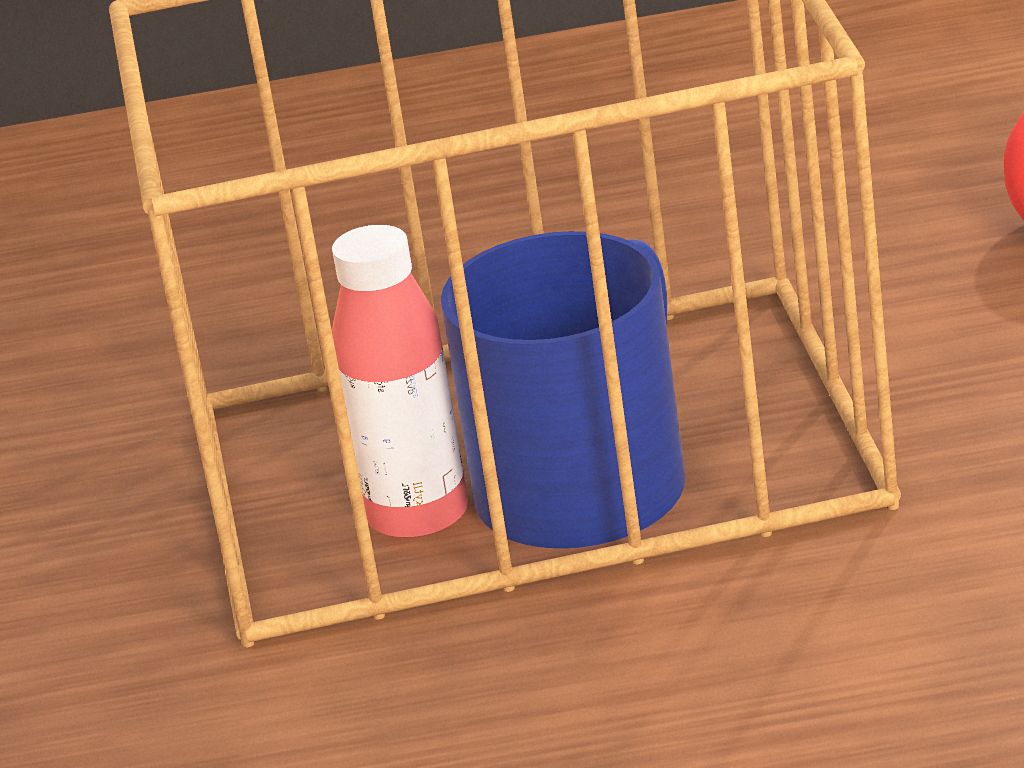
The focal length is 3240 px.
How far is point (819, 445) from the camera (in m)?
1.347
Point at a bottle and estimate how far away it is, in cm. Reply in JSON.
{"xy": [395, 387], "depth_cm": 129.2}
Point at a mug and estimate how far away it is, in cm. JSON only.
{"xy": [567, 387], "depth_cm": 126.7}
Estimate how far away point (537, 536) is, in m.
1.308
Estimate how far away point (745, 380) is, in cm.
125.8
